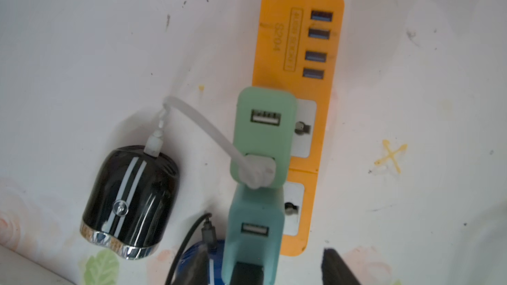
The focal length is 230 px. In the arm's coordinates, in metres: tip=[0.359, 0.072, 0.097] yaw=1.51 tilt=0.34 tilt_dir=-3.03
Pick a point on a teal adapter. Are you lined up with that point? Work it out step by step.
Teal adapter: at (255, 219)
Going straight down, the gripper lands at: (268, 243)
Gap right in the picture ≈ -0.006 m
Gap up in the picture ≈ 0.010 m
Picture right, in the arm's axes = (cos(yaw), sin(yaw)) = (cos(1.51), sin(1.51)) = (0.061, 0.998)
Picture up, in the arm's axes = (-sin(yaw), cos(yaw)) = (-0.998, 0.061)
Move = gap right × picture right + gap up × picture up = -0.006 × (0.061, 0.998) + 0.010 × (-0.998, 0.061) = (-0.010, -0.005) m
Target = tip + move = (0.359, 0.072) + (-0.010, -0.005) = (0.349, 0.067) m
Length of the move = √((-0.010)² + (-0.005)²) = 0.011 m
Lined up (within 0.02 m)? 0.011 < 0.02, so yes
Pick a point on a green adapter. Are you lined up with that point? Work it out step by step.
Green adapter: at (264, 133)
Going straight down, the gripper lands at: (268, 243)
Gap right in the picture ≈ -0.003 m
Gap up in the picture ≈ 0.045 m
Picture right, in the arm's axes = (cos(yaw), sin(yaw)) = (cos(1.51), sin(1.51)) = (0.061, 0.998)
Picture up, in the arm's axes = (-sin(yaw), cos(yaw)) = (-0.998, 0.061)
Move = gap right × picture right + gap up × picture up = -0.003 × (0.061, 0.998) + 0.045 × (-0.998, 0.061) = (-0.045, 0.000) m
Target = tip + move = (0.359, 0.072) + (-0.045, 0.000) = (0.314, 0.072) m
Length of the move = √((-0.045)² + 0.000²) = 0.045 m
Lined up (within 0.02 m)? 0.045 ≥ 0.02, so no
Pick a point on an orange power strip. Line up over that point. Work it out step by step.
Orange power strip: at (295, 36)
Going straight down, the gripper lands at: (268, 243)
Gap right in the picture ≈ 0.013 m
Gap up in the picture ≈ 0.096 m
Picture right, in the arm's axes = (cos(yaw), sin(yaw)) = (cos(1.51), sin(1.51)) = (0.061, 0.998)
Picture up, in the arm's axes = (-sin(yaw), cos(yaw)) = (-0.998, 0.061)
Move = gap right × picture right + gap up × picture up = 0.013 × (0.061, 0.998) + 0.096 × (-0.998, 0.061) = (-0.095, 0.019) m
Target = tip + move = (0.359, 0.072) + (-0.095, 0.019) = (0.264, 0.091) m
Length of the move = √((-0.095)² + 0.019²) = 0.097 m
Lined up to begin with (within 0.02 m)? 0.097 ≥ 0.02, so no
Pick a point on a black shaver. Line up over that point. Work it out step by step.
Black shaver: at (130, 201)
Going straight down, the gripper lands at: (268, 243)
Gap right in the picture ≈ -0.099 m
Gap up in the picture ≈ -0.007 m, ignoring height (the point only appears above the landing spot because of the viewpoint)
Picture right, in the arm's axes = (cos(yaw), sin(yaw)) = (cos(1.51), sin(1.51)) = (0.061, 0.998)
Picture up, in the arm's axes = (-sin(yaw), cos(yaw)) = (-0.998, 0.061)
Move = gap right × picture right + gap up × picture up = -0.099 × (0.061, 0.998) + (-0.007) × (-0.998, 0.061) = (0.001, -0.099) m
Target = tip + move = (0.359, 0.072) + (0.001, -0.099) = (0.360, -0.027) m
Length of the move = √(0.001² + (-0.099)²) = 0.099 m
Lined up to begin with (within 0.02 m)? 0.099 ≥ 0.02, so no
